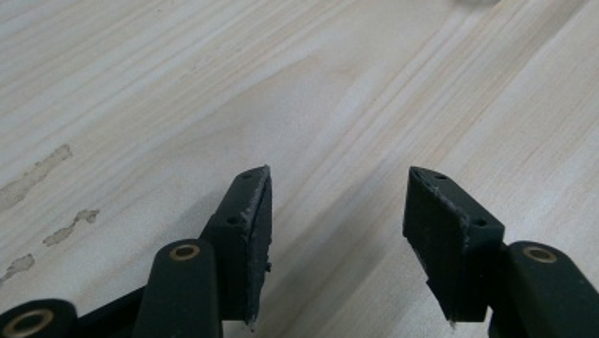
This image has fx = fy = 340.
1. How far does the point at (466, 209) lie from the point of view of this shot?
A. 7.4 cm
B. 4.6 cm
A. 7.4 cm
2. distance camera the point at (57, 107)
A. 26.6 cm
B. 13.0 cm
B. 13.0 cm
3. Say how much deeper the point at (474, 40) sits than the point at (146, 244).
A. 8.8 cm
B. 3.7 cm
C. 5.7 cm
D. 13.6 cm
B. 3.7 cm
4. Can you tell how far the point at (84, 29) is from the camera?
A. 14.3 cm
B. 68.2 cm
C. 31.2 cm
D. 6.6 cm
A. 14.3 cm
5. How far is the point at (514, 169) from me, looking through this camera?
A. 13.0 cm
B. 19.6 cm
A. 13.0 cm
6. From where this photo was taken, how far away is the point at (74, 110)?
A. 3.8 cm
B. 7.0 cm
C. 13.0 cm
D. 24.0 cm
C. 13.0 cm
